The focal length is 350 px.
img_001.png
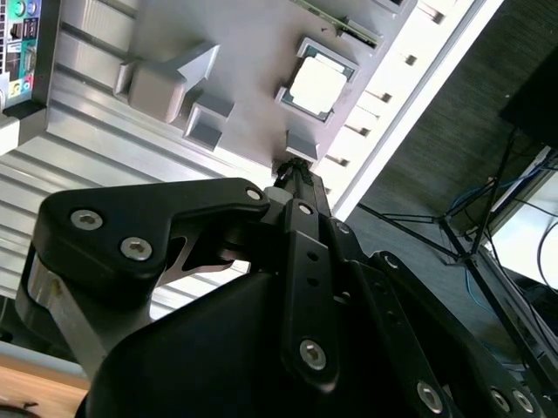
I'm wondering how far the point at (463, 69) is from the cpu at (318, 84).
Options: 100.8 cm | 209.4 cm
100.8 cm
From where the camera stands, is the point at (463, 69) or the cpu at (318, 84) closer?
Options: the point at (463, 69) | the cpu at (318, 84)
the cpu at (318, 84)
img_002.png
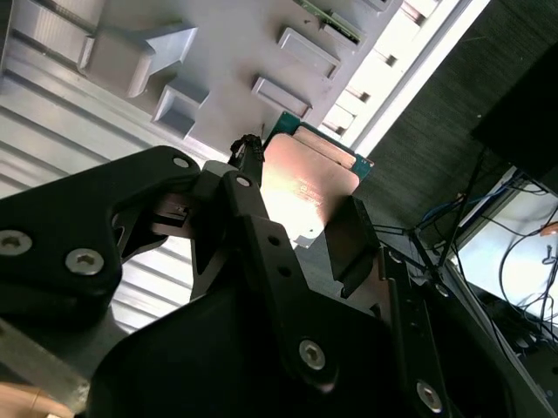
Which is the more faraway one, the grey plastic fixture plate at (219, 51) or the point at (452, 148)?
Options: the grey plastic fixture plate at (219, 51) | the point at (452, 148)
the point at (452, 148)
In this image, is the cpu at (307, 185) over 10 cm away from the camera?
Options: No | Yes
Yes
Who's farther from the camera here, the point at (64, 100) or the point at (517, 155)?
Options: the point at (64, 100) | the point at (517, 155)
the point at (517, 155)
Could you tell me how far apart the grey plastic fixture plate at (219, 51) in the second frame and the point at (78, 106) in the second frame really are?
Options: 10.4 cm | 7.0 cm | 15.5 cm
15.5 cm
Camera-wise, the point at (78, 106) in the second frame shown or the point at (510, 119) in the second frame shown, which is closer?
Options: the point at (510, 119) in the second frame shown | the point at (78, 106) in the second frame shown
the point at (78, 106) in the second frame shown
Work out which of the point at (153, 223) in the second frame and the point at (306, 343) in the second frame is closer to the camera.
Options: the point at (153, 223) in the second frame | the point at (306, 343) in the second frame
the point at (306, 343) in the second frame
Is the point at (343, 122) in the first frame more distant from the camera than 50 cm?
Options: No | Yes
No
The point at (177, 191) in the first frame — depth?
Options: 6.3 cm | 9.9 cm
9.9 cm
